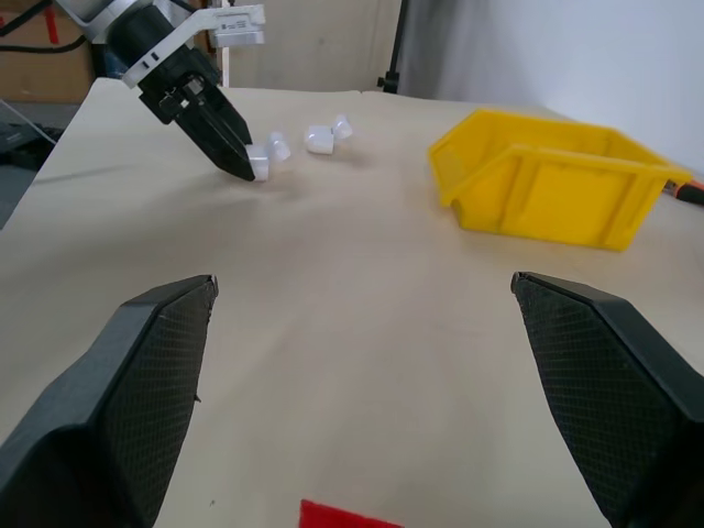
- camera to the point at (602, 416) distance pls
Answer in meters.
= 0.069
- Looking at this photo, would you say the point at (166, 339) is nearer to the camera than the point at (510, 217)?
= yep
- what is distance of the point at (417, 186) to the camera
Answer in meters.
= 0.449
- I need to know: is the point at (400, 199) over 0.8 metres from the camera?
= nope
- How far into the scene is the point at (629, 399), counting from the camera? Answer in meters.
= 0.063
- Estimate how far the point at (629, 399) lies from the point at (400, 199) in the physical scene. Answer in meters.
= 0.361
